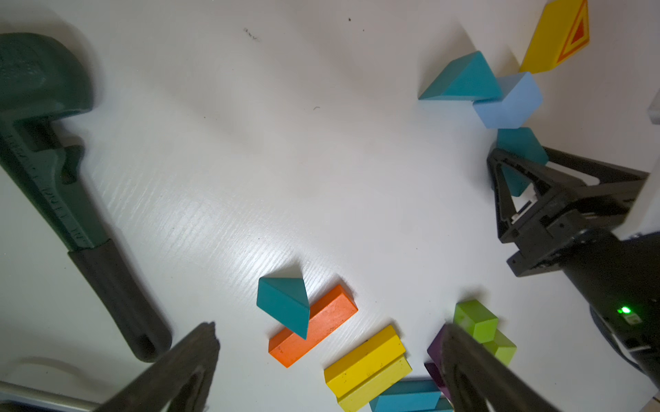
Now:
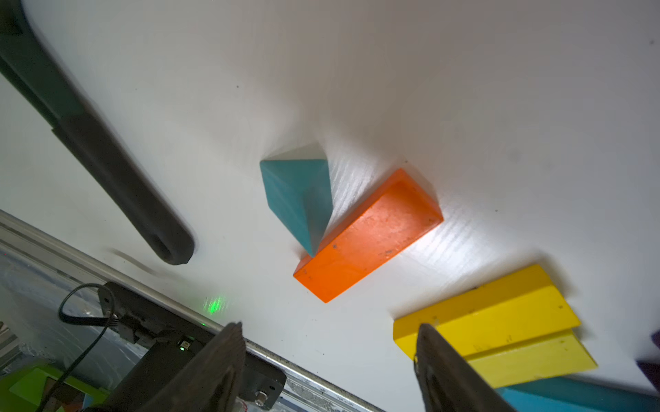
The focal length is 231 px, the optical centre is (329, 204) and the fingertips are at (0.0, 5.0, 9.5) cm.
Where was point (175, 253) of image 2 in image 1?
[160, 349]
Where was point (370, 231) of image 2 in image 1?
[324, 318]
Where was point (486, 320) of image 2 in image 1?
[372, 357]
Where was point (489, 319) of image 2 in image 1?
[374, 356]
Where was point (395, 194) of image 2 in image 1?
[339, 299]
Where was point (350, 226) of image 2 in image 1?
[314, 316]
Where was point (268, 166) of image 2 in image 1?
[266, 281]
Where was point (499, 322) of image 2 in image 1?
[378, 357]
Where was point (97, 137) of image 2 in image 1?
[115, 258]
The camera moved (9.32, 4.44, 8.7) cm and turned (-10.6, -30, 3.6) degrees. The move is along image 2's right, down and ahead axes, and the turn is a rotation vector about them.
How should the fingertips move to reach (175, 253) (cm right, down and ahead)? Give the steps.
Same point in image 1: (160, 349)
Lens distortion: small
Corrected for the turn = (160, 349) rotated by (10.6, 30, -3.6) degrees = (316, 280)
Disparity in x = 316 - 175 = 141 px
Pixels from centre = 316 - 329 = -13 px
Depth = (focal length * move right - pixels from centre * move ahead) / disparity = (231 * 9.32 - (-13) * 8.7) / 141 = (2152.92 - (-113.1)) / 141 = 2266.02 / 141 = 16.1 cm
Right of the camera ~ -10.8 cm
Down from the camera ~ 3.2 cm
Offset = (right, down, depth) - fingertips = (-10.8, 3.2, 16.1) - (0.0, 5.0, 9.5) = (-10.8, -1.8, 6.6) cm
Between the fingers? no
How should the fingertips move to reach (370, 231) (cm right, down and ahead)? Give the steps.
Same point in image 1: (324, 318)
Lens distortion: small
Corrected for the turn = (324, 318) rotated by (10.6, 30, -3.6) degrees = (458, 276)
Disparity in x = 458 - 370 = 88 px
Pixels from centre = 458 - 329 = 129 px
Depth = (focal length * move right - pixels from centre * move ahead) / disparity = (231 * 9.32 - 129 * 8.7) / 88 = (2152.92 - 1122.3) / 88 = 1030.62 / 88 = 11.7 cm
Right of the camera = (x - centre x) * depth / focal length = (370 - 329) * 11.7 / 231 = 2.1 cm
Down from the camera = (y - centre y) * depth / focal length = (231 - 204) * 11.7 / 231 = 1.4 cm
Offset = (right, down, depth) - fingertips = (2.1, 1.4, 11.7) - (0.0, 5.0, 9.5) = (2.1, -3.6, 2.2) cm
Between the fingers? no
